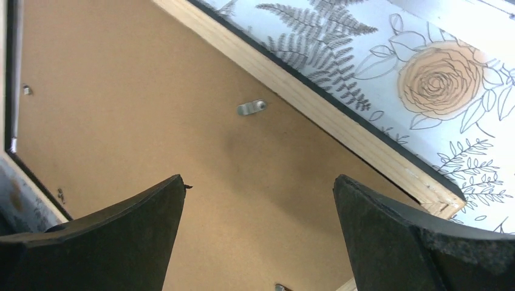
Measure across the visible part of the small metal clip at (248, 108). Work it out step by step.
True span ~ 2.2 cm
Edges: (237, 111), (266, 104)
Span in the image = sqrt((266 - 237)**2 + (111 - 104)**2) = 30 px
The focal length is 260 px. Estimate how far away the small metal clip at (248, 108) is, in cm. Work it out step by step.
Distance = focal length * true span / span in the image = 260 * 2.2 / 30 = 19.1 cm
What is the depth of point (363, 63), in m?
0.156
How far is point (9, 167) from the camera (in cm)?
42.4
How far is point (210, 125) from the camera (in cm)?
20.5
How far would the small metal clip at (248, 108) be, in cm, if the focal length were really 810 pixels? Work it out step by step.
Distance = focal length * true span / span in the image = 810 * 2.2 / 30 = 59.4 cm
